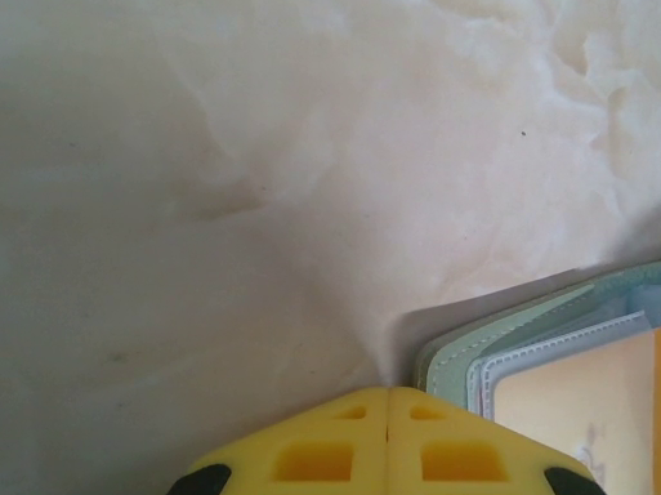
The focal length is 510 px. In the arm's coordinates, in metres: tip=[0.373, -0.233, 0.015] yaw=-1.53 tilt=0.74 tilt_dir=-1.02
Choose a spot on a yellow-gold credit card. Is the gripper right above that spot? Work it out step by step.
Yellow-gold credit card: pixel (585, 410)
Spot straight below the gripper: (383, 409)
Offset right in the image ≈ 0.061 m
Offset up in the image ≈ -0.018 m
Image right, in the arm's axes = (cos(yaw), sin(yaw)) = (cos(-1.53), sin(-1.53)) = (0.041, -0.999)
Image up, in the arm's axes = (-sin(yaw), cos(yaw)) = (0.999, 0.041)
Move = offset right × image right + offset up × image up = 0.061 × (0.041, -0.999) + (-0.018) × (0.999, 0.041) = (-0.015, -0.062) m
Goal = tip + move = (0.373, -0.233) + (-0.015, -0.062) = (0.358, -0.295) m
Length of the move = √((-0.015)² + (-0.062)²) = 0.064 m
Lined up (within 0.02 m)? 0.064 ≥ 0.02, so no
